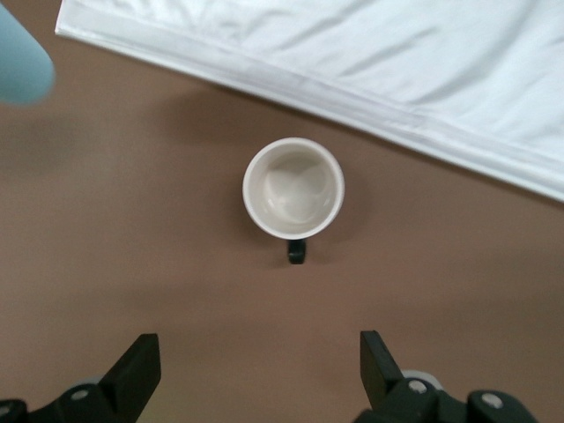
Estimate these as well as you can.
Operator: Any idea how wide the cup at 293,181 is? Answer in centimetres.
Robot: 10
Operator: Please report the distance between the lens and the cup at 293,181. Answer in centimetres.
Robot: 39
